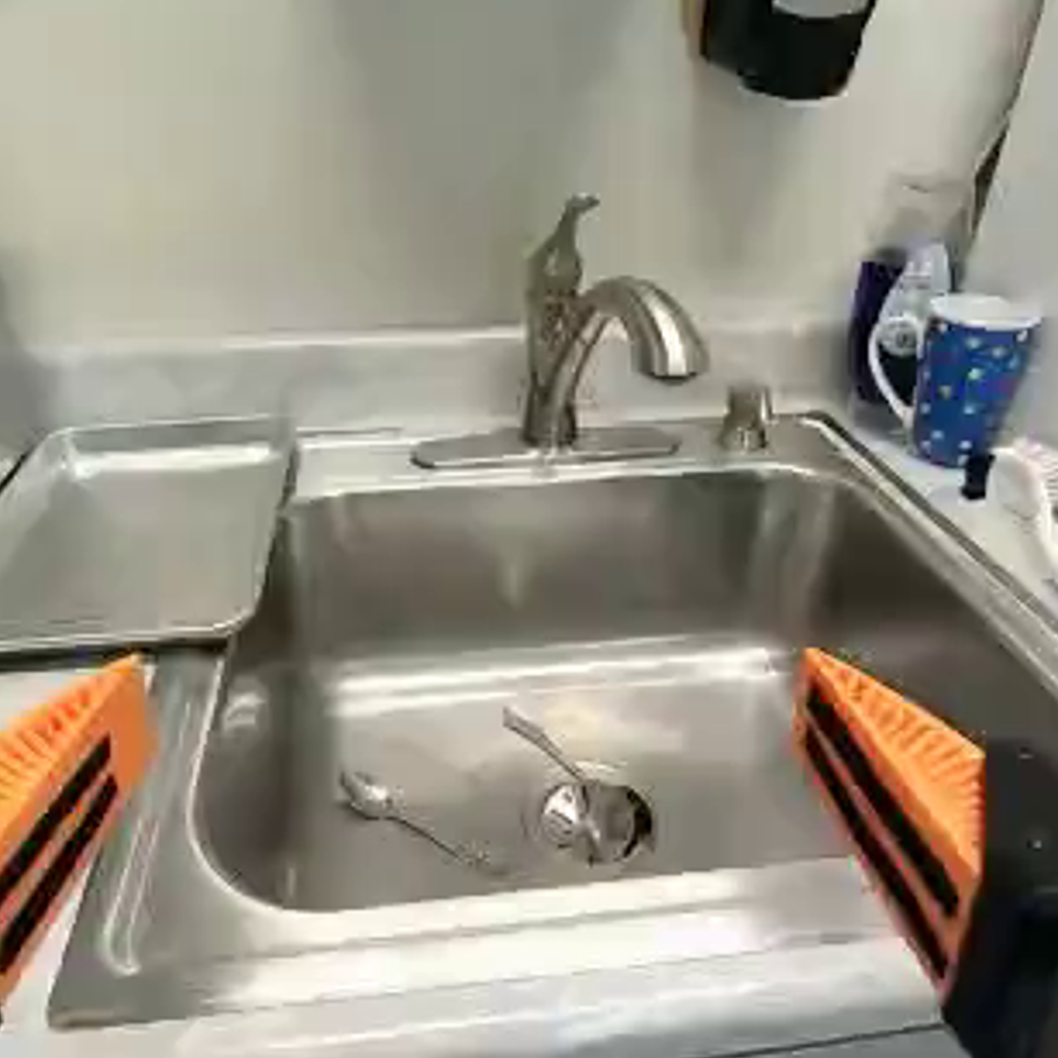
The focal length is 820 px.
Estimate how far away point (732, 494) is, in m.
0.791
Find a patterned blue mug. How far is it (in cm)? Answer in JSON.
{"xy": [970, 377], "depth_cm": 73.1}
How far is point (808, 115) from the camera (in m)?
0.774
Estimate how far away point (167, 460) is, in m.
0.798
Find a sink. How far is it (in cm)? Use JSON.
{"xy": [708, 573], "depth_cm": 82.0}
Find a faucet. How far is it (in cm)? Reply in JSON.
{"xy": [560, 336], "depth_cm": 70.3}
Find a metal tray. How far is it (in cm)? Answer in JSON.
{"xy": [115, 532], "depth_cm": 69.8}
